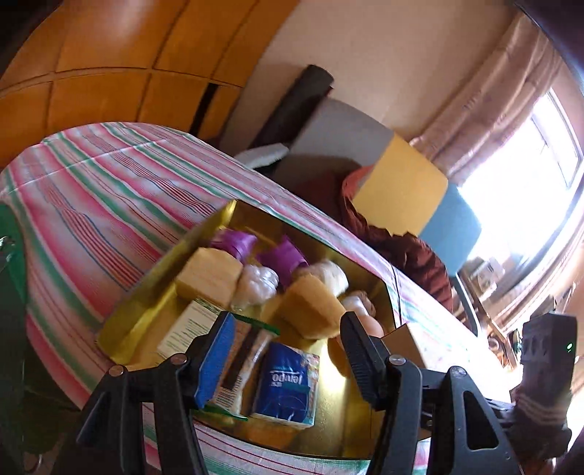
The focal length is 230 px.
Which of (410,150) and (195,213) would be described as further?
(410,150)

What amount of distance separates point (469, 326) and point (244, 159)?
1175mm

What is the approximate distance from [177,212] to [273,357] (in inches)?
9.75

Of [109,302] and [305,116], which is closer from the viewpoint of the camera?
[109,302]

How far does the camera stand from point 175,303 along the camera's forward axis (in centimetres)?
20.6

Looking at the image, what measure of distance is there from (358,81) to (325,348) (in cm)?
131.4

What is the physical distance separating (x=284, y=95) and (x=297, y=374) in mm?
1360

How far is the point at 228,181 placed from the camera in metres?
0.45

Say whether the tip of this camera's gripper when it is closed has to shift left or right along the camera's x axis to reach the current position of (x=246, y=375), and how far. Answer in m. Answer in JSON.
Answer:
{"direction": "left", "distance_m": 0.032}

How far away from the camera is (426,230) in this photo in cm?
96.5

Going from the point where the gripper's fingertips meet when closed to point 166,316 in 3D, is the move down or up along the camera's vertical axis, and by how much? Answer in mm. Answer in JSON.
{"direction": "down", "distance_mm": 26}

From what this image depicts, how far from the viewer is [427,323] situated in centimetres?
42.5

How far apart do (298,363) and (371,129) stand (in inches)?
41.61

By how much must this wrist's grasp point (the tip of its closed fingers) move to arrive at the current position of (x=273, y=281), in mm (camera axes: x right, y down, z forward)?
(-14, -4, 117)

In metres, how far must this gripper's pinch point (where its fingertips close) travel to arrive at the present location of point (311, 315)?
0.10

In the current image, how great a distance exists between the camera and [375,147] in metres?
0.90

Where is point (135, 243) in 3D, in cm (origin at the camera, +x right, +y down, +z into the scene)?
(-18.3, -1.3, 22.8)

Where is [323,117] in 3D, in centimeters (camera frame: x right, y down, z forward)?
(17.3, -64.3, 90.4)

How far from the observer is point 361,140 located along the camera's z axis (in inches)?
35.59

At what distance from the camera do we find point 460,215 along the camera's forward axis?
915 millimetres

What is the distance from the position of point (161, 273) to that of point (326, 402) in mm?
212

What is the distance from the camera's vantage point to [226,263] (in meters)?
0.23

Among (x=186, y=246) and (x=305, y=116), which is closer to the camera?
(x=186, y=246)

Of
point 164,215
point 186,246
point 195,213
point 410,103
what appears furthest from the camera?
point 410,103

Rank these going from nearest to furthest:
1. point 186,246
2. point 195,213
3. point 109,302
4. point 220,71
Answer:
point 109,302
point 186,246
point 195,213
point 220,71

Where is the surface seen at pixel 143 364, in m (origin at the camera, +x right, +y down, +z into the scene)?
(-0.122, 0.094, 0.146)

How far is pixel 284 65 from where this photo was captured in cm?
96.7
